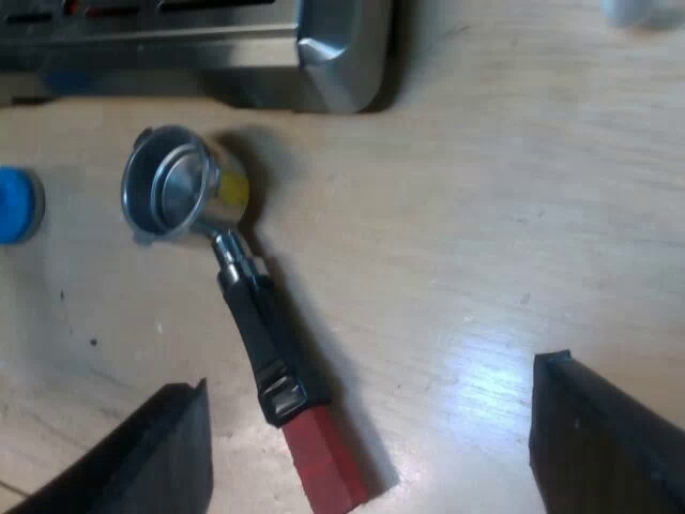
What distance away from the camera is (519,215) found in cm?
28.8

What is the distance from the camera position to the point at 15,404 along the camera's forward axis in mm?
402

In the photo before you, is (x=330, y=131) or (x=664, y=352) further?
(x=330, y=131)

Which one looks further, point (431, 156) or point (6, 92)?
point (6, 92)

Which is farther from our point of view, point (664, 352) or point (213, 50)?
point (213, 50)

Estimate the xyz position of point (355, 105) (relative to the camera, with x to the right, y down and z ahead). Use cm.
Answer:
(0.2, -7.7, 30.9)

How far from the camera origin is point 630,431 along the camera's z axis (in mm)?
85

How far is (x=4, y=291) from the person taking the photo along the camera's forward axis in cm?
41.7

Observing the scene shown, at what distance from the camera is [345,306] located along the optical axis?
31.7 cm

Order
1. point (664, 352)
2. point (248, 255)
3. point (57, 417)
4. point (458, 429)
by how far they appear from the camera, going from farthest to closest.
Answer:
point (57, 417)
point (248, 255)
point (458, 429)
point (664, 352)

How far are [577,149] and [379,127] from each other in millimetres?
94

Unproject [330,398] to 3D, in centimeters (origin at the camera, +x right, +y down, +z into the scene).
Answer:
(-1.0, 6.0, 30.5)

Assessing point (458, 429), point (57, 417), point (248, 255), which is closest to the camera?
point (458, 429)

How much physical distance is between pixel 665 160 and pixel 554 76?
0.195ft

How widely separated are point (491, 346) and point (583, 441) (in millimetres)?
193

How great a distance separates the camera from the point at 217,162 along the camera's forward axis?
31.5 centimetres

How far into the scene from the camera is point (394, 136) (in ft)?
1.041

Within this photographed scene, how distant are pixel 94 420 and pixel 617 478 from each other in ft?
1.137

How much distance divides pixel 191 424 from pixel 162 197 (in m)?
0.261

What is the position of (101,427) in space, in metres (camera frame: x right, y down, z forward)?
(-0.142, 0.090, 0.372)

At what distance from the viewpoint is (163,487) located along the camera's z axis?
9.1 cm

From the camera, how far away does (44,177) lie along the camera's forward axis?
414 mm

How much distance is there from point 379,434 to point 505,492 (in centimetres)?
6.1
